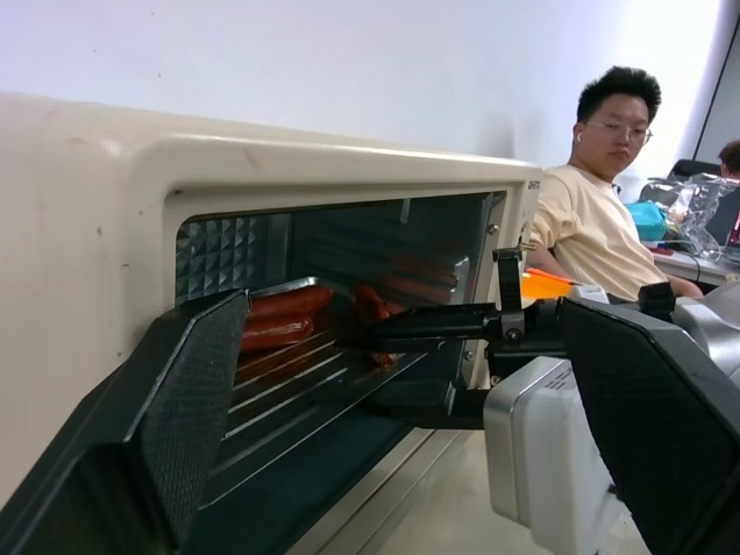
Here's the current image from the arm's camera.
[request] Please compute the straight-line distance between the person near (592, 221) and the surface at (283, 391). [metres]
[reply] 1.049 metres
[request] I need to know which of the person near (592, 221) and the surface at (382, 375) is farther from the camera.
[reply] The person near (592, 221)
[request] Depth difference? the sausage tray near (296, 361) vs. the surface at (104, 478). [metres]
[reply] 0.215 metres
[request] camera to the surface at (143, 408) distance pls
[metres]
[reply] 0.059 metres
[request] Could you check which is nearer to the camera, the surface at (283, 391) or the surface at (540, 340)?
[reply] The surface at (540, 340)
